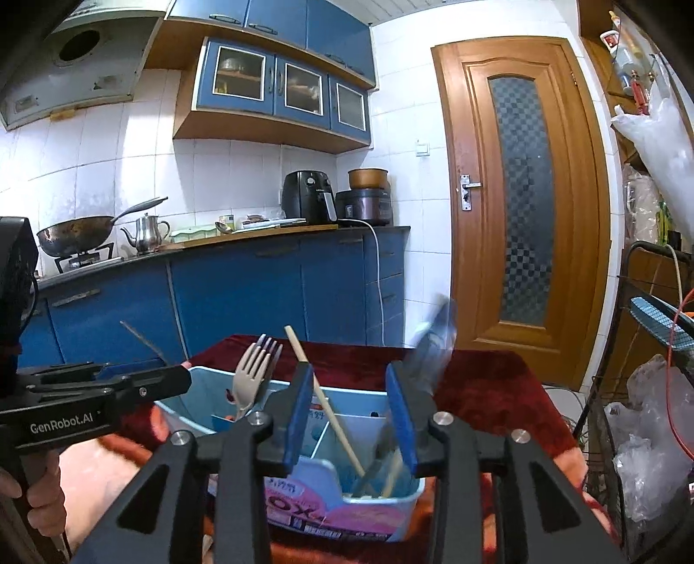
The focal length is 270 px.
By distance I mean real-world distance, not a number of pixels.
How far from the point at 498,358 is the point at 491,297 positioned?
0.945m

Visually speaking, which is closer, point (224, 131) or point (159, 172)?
point (159, 172)

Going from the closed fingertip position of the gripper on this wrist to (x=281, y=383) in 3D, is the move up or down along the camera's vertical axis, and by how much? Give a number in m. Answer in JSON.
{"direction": "down", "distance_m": 0.022}

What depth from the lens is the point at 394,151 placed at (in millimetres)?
1380

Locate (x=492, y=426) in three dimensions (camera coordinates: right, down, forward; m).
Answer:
(0.159, 0.138, 0.239)

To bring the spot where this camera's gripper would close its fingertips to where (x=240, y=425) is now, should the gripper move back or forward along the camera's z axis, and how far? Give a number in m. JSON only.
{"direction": "back", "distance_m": 0.055}

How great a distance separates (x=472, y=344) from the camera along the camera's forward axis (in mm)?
1298

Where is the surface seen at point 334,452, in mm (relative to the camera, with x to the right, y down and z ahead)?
(-10, 108, 168)

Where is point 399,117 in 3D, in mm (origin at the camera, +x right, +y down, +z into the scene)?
(305, -1092, 1285)

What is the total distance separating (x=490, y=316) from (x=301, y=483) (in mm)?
1327

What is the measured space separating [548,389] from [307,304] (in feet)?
4.247

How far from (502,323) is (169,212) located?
1.668 metres

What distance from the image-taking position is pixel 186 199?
98.8cm

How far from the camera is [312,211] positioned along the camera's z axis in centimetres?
116.5

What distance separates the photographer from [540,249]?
3.270 feet

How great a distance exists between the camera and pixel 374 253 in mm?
1283

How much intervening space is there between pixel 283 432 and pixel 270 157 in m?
1.520

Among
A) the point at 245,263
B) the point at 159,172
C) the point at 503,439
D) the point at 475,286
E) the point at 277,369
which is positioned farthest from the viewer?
the point at 475,286

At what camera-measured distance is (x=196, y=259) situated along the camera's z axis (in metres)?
0.645

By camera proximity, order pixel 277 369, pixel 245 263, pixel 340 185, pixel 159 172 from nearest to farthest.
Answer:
1. pixel 277 369
2. pixel 245 263
3. pixel 159 172
4. pixel 340 185

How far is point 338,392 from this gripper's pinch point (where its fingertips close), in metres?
0.049

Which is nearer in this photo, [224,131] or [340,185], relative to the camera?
[224,131]

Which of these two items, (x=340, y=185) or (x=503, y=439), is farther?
(x=340, y=185)

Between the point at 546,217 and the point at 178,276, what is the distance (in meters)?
1.455

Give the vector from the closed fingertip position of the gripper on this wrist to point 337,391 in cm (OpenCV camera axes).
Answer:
(-0.8, 2.4, 4.2)

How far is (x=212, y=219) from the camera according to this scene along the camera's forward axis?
3.638 ft

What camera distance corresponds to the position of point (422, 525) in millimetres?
155
